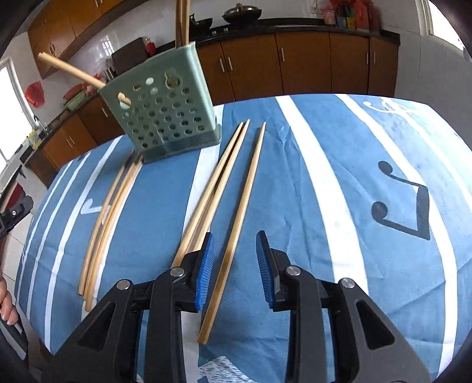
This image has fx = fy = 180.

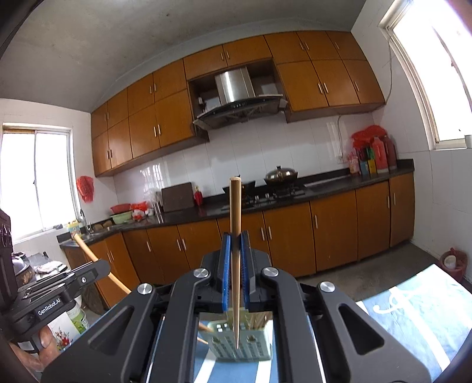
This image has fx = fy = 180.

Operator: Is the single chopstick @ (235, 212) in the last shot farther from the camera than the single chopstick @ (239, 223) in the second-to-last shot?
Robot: no
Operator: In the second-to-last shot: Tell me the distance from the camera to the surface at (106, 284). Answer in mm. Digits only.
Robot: 146
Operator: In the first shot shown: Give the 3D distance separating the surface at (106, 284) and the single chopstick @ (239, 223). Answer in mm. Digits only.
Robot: 167
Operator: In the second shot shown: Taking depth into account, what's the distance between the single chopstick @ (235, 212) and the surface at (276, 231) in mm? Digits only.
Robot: 1384
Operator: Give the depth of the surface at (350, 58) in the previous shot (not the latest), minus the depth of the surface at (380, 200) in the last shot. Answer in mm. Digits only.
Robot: -297
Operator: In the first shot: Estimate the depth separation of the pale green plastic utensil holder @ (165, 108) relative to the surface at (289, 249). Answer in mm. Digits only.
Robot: 64
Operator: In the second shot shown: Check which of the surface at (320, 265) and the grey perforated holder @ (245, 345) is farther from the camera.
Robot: surface at (320, 265)
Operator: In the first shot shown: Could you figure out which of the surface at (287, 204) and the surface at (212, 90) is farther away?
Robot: surface at (212, 90)
